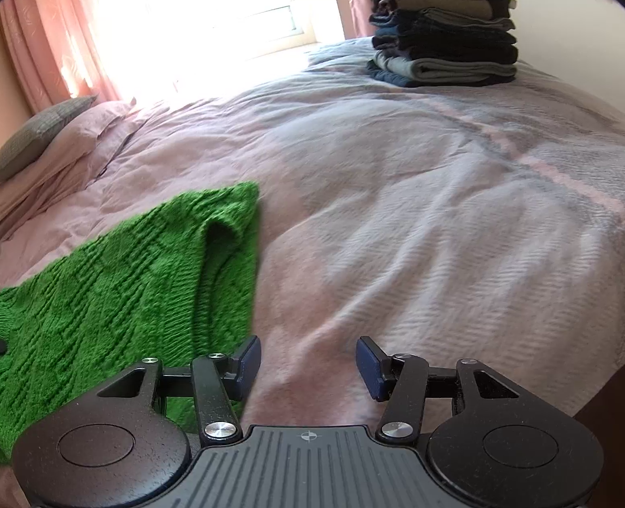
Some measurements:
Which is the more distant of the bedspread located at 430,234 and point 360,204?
point 360,204
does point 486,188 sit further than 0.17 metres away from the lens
yes
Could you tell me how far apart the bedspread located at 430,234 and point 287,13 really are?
2.88 metres
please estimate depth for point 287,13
2.07 metres
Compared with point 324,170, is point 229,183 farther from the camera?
yes
